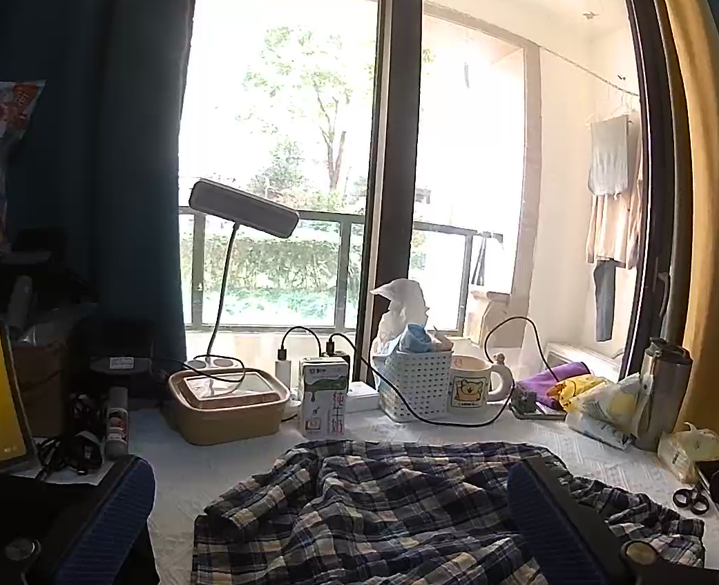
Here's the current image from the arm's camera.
Checking: how far is pixel (x=430, y=183) from my camera right now? Give it in m. -> I'd say 2.31 m.
What's the depth of pixel (x=514, y=104) in this frame? Give it in m. -> 2.27 m.
distance pixel (x=514, y=313) and pixel (x=430, y=183)
Give it in m. -> Roughly 0.92 m.
depth from camera for pixel (x=543, y=327)
Give it in m. -> Pixel (x=543, y=327) sits about 2.45 m away.
camera to pixel (x=514, y=313) distance pls
Give it in m. -> About 2.44 m from the camera.
